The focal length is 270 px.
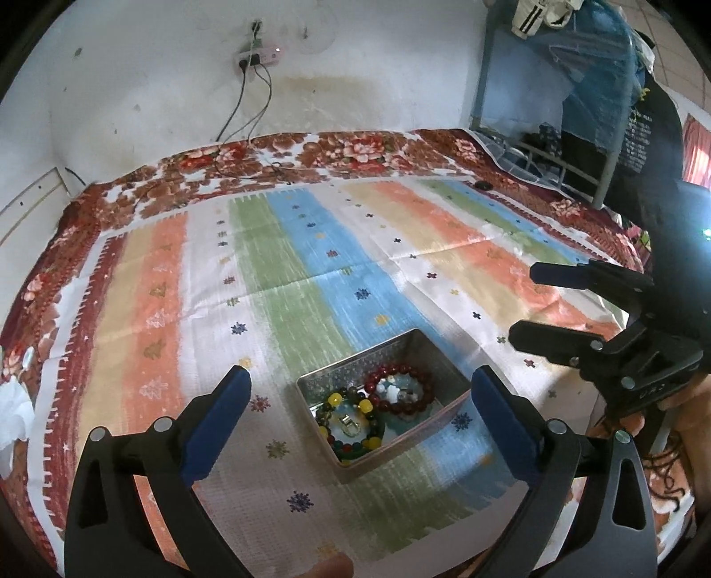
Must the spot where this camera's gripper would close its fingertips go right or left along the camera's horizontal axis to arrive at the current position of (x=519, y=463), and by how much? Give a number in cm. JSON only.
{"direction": "right", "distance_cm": 5.0}

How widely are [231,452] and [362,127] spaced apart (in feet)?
4.314

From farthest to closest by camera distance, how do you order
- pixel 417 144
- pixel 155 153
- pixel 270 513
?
pixel 417 144 > pixel 155 153 > pixel 270 513

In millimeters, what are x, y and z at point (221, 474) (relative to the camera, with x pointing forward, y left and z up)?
(196, 134, -174)

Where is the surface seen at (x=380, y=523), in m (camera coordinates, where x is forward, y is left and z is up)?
(0.186, -0.018, -0.211)

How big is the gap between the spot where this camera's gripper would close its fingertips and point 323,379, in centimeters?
13.2

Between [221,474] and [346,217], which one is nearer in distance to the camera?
[221,474]

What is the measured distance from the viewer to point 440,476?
0.734 ft

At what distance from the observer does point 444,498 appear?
206 mm

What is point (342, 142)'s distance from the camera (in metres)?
0.987

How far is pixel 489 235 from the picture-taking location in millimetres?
625

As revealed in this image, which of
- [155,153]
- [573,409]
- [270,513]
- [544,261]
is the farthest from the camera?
[155,153]

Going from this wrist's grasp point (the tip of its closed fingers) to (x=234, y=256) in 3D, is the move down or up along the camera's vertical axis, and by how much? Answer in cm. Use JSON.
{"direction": "up", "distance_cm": 10.4}

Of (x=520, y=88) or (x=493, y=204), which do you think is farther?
(x=520, y=88)

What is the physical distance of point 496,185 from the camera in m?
0.994

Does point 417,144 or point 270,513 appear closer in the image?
point 270,513

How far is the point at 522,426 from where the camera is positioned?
0.221 ft

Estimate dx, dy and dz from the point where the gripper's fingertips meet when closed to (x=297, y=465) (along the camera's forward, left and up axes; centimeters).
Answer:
(9.1, 6.0, -13.0)

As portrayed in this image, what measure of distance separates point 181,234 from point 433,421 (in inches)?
24.19

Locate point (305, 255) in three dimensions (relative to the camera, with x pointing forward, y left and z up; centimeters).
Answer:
(48.7, 9.9, 6.9)

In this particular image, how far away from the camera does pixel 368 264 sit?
0.479 m

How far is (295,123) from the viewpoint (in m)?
0.996

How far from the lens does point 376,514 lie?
0.632ft

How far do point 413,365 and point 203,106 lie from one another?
118.2cm

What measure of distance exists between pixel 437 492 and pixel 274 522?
15.9 cm

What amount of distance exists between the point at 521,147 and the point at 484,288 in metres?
1.207

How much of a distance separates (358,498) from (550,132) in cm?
205.1
